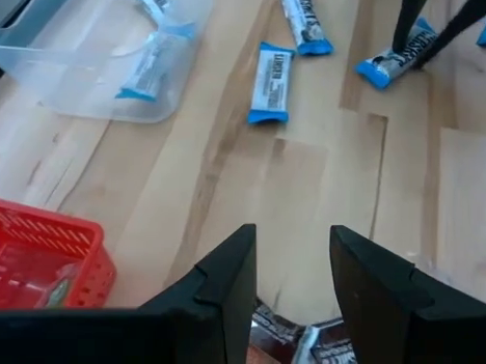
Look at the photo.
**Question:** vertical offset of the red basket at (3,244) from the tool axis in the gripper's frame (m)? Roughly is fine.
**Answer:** Shift 0.07 metres down.

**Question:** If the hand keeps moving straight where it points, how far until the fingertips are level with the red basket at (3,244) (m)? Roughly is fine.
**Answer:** Around 0.11 metres forward.

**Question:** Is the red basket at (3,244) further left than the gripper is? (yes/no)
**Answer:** yes

